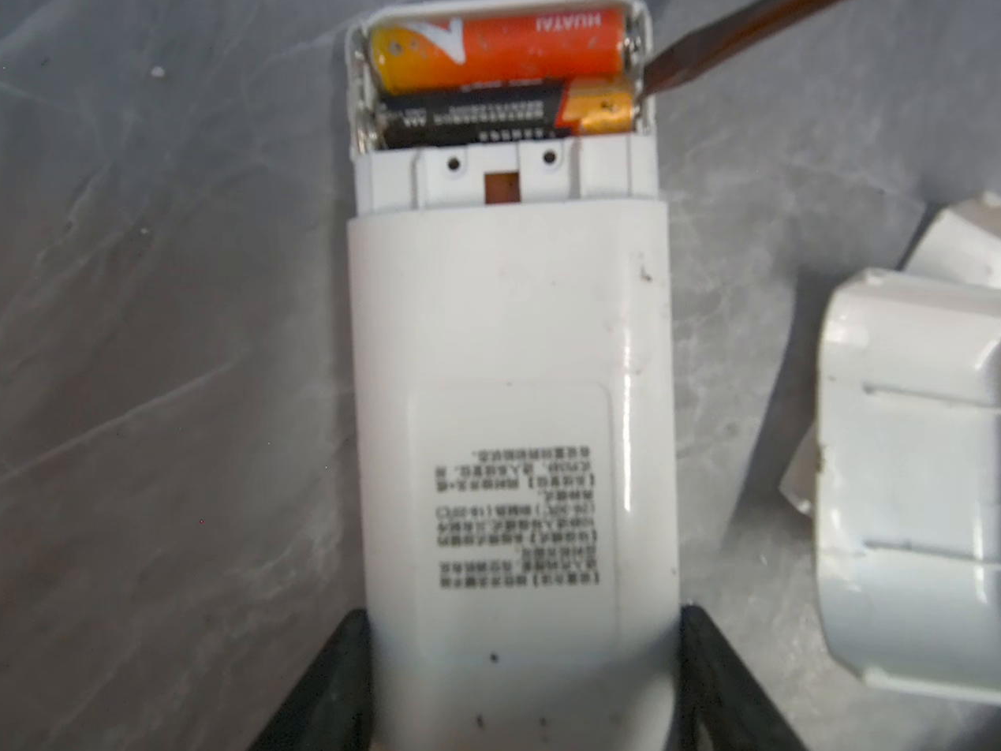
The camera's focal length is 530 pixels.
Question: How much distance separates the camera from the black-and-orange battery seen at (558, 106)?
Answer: 0.087 m.

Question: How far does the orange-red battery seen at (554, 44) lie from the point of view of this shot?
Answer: 0.087 m.

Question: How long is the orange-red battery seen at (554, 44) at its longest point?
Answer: 0.043 m.

